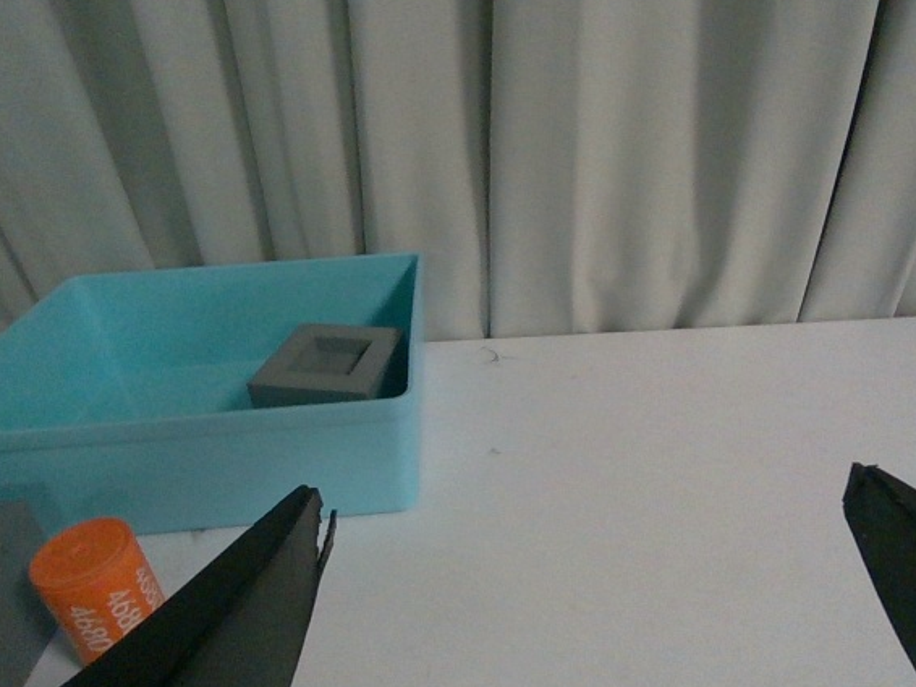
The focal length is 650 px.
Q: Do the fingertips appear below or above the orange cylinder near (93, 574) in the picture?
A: In the picture, the fingertips are above the orange cylinder near (93, 574).
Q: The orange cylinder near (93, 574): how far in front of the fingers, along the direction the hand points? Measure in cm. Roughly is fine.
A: I'd say 14cm.
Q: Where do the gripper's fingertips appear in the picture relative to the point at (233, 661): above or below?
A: In the picture, the gripper's fingertips are above the point at (233, 661).
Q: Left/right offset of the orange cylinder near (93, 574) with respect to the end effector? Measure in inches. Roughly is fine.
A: About 8in to the left.
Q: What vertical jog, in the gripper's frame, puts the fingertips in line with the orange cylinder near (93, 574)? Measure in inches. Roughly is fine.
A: Go 7in down.
